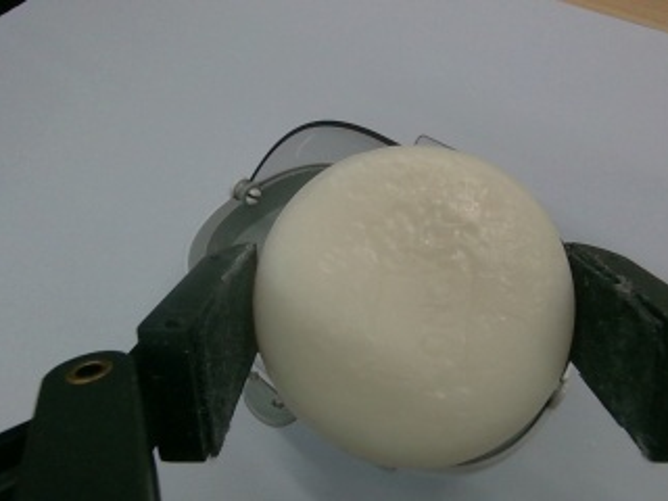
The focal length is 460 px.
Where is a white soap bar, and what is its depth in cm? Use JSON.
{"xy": [414, 303], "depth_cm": 8.0}
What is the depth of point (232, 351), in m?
0.079
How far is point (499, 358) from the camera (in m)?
0.080
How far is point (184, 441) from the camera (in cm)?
6.7
